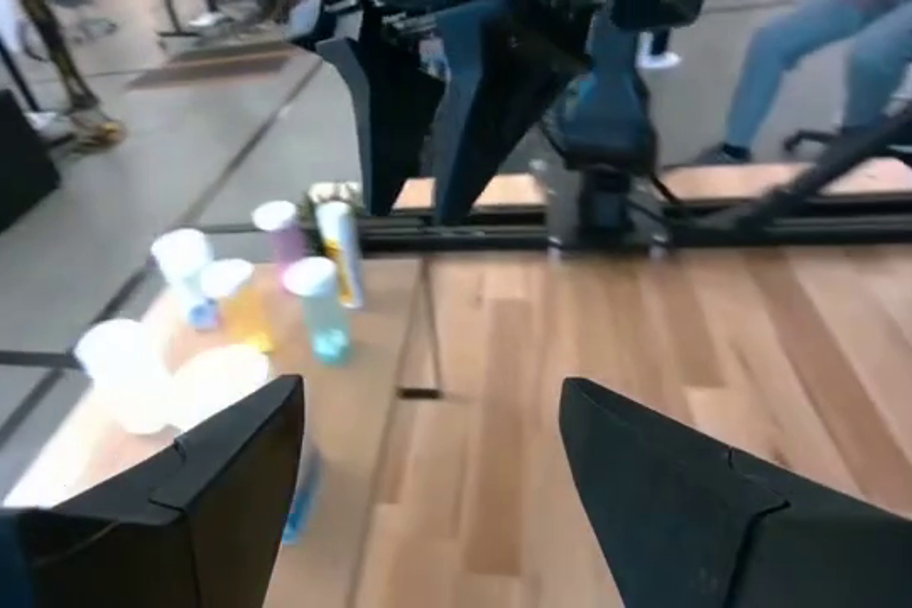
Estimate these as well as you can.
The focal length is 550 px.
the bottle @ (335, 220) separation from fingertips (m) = 0.232
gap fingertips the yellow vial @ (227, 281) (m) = 0.233
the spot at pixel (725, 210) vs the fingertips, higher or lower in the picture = higher
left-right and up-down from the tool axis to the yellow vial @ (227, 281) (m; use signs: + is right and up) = (-0.107, -0.037)
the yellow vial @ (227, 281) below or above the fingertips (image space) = above
